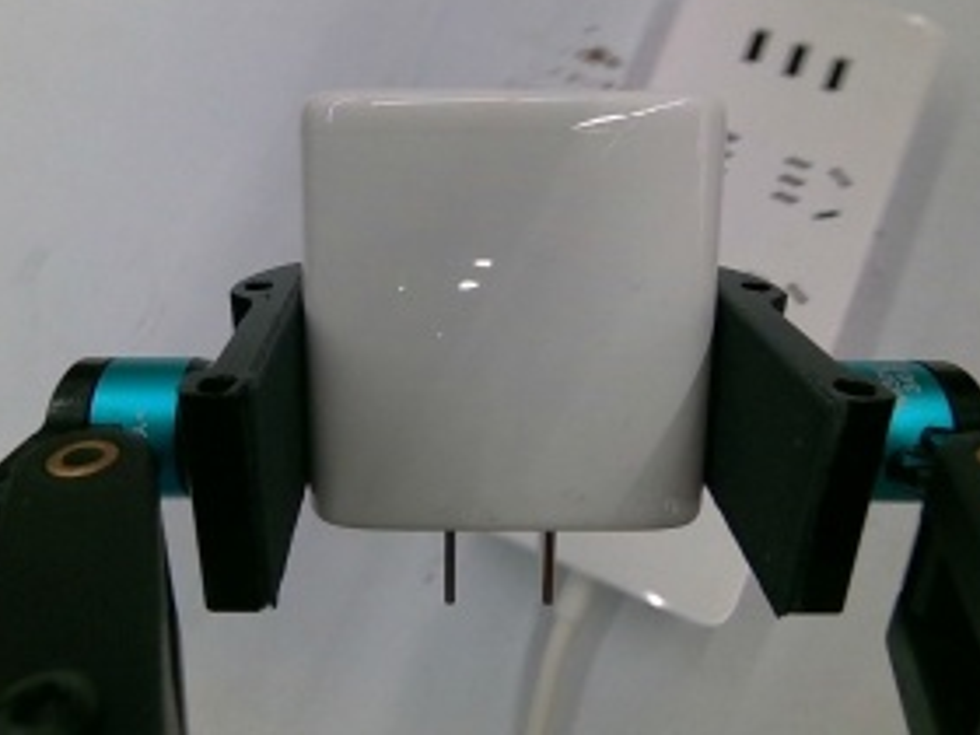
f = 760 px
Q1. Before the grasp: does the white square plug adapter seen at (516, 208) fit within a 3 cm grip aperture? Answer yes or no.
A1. No.

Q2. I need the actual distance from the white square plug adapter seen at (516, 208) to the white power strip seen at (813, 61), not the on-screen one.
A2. 22.3 cm.

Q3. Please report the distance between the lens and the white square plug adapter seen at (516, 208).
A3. 8.8 cm.

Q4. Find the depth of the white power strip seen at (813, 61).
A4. 25.9 cm.

